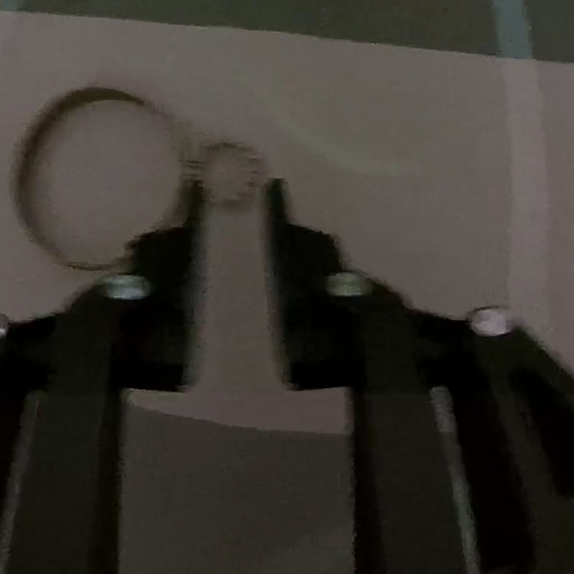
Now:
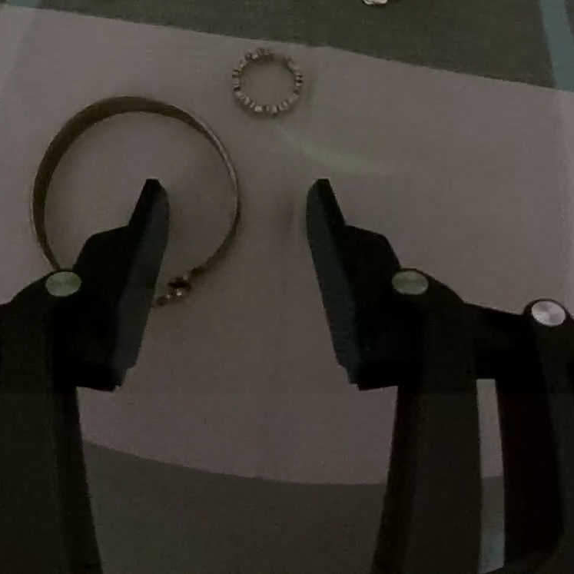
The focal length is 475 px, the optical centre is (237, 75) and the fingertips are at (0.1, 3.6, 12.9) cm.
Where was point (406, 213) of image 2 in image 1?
[346, 184]
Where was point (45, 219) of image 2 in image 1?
[29, 198]
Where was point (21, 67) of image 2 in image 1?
[5, 65]
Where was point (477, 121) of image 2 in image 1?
[417, 94]
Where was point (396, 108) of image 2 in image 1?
[338, 86]
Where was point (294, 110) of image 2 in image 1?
[243, 91]
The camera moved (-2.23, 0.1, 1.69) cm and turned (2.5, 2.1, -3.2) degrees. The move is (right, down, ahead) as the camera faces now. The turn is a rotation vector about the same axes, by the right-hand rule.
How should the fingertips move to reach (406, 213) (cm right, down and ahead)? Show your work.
In image 1: (346, 184)
Lens distortion: too large to triangulate
Estimated depth ≈ 12.8 cm
Right of the camera ≈ 5.0 cm
Down from the camera ≈ 4.0 cm
Offset = (right, down, depth) - fingertips = (5.0, 4.0, 12.8) - (0.1, 3.6, 12.9) = (4.9, 0.4, -0.1) cm
Between the fingers? maybe
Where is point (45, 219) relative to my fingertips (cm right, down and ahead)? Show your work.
In image 1: (29, 198)
Lens distortion: too large to triangulate
Estimated depth ≈ 12.6 cm
Right of the camera ≈ -5.6 cm
Down from the camera ≈ 4.2 cm
Offset = (right, down, depth) - fingertips = (-5.6, 4.2, 12.6) - (0.1, 3.6, 12.9) = (-5.7, 0.6, -0.3) cm
Between the fingers? no
